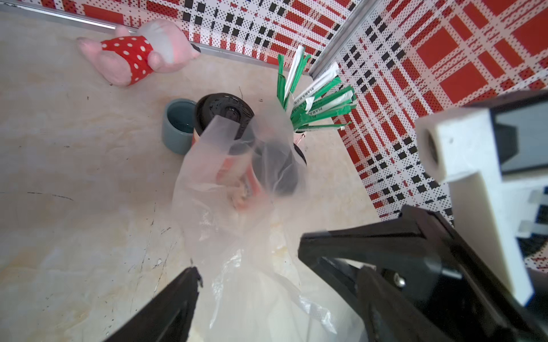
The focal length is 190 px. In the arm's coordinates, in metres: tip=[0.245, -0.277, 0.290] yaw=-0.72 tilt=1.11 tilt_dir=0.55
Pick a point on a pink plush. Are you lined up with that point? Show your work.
Pink plush: pixel (126, 57)
Spot straight below the gripper: (186, 290)
Error right in the picture ≈ -0.183 m
Error up in the picture ≈ 0.326 m
Picture right, in the arm's axes = (cos(yaw), sin(yaw)) = (cos(-0.72), sin(-0.72)) = (0.752, -0.659)
Picture up, in the arm's axes = (-sin(yaw), cos(yaw)) = (0.659, 0.752)
Move = error right · picture right + error up · picture up = -0.183 · (0.752, -0.659) + 0.326 · (0.659, 0.752) = (0.077, 0.366) m
Target = tip + move = (0.245, -0.277) + (0.077, 0.366) = (0.322, 0.089) m
Length of the move = √(0.077² + 0.366²) = 0.374 m
Lined up (within 0.02 m)? 0.374 ≥ 0.02, so no
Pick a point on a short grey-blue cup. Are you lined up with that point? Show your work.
Short grey-blue cup: pixel (179, 144)
Spot straight below the gripper: (186, 290)
Error right in the picture ≈ -0.066 m
Error up in the picture ≈ 0.212 m
Picture right, in the arm's axes = (cos(yaw), sin(yaw)) = (cos(-0.72), sin(-0.72)) = (0.752, -0.659)
Picture up, in the arm's axes = (-sin(yaw), cos(yaw)) = (0.659, 0.752)
Move = error right · picture right + error up · picture up = -0.066 · (0.752, -0.659) + 0.212 · (0.659, 0.752) = (0.090, 0.203) m
Target = tip + move = (0.245, -0.277) + (0.090, 0.203) = (0.335, -0.074) m
Length of the move = √(0.090² + 0.203²) = 0.222 m
Lined up (within 0.02 m)? 0.222 ≥ 0.02, so no
